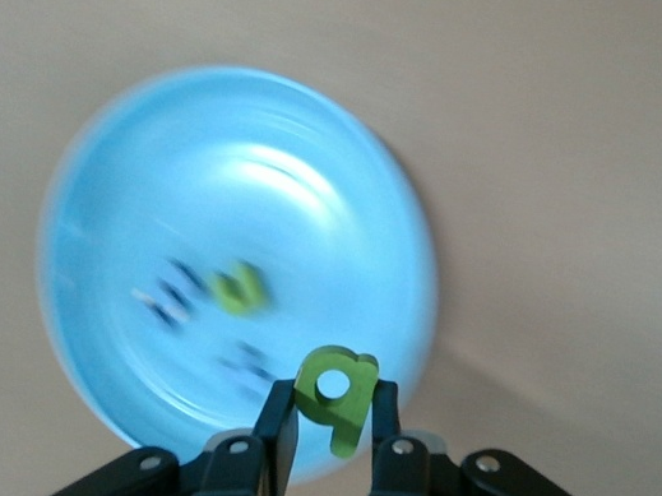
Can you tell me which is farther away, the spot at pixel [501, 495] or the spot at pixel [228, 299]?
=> The spot at pixel [228, 299].
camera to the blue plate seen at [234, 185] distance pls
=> 10.1 inches.
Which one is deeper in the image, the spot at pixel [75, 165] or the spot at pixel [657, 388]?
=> The spot at pixel [75, 165].
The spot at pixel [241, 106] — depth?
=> 9.6 inches.
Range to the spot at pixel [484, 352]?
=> 9.3 inches.
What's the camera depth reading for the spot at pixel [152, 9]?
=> 10.6 inches.
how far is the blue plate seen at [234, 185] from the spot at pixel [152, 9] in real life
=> 4.3 inches.
